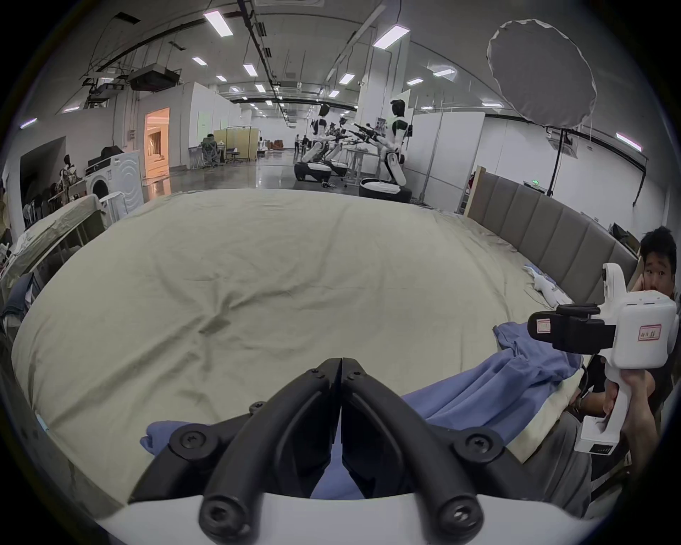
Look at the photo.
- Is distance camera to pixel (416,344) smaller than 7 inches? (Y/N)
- N
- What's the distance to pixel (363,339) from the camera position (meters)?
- 0.265 meters
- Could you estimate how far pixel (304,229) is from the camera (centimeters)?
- 54.7 centimeters
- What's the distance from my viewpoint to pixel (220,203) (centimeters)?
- 67.3 centimeters
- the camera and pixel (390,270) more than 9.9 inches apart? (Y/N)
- Y
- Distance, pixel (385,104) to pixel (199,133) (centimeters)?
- 612.4 centimeters
